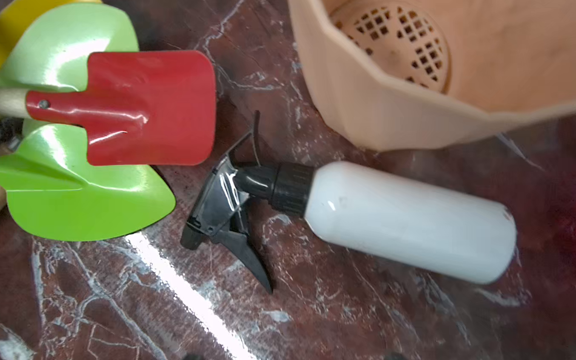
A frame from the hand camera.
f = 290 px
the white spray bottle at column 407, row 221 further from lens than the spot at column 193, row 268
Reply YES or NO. NO
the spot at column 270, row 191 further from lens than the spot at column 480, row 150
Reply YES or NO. NO
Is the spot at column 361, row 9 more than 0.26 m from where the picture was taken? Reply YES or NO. NO
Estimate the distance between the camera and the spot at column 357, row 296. 0.197 m
